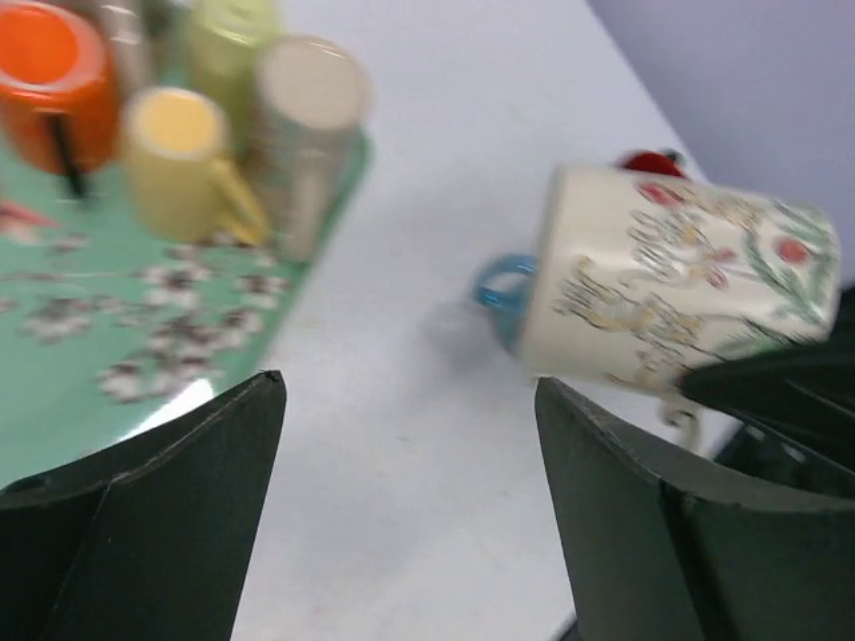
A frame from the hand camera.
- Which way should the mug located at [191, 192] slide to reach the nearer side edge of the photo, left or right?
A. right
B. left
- B
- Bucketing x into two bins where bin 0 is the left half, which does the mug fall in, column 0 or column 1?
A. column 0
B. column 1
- A
